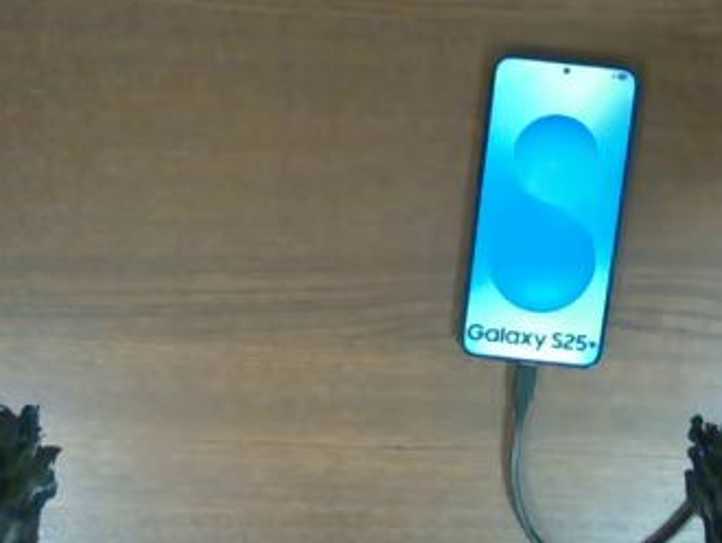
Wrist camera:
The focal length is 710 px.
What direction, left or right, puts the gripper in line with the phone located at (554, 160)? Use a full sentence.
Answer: From the hand's current position, the phone located at (554, 160) is to the right.
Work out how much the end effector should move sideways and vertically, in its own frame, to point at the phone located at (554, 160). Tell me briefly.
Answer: You'd move 8.9 centimetres right and 6.9 centimetres down.
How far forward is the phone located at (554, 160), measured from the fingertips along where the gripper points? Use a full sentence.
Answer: The gripper's remaining advance to be level with the phone located at (554, 160) is 27.1 centimetres.
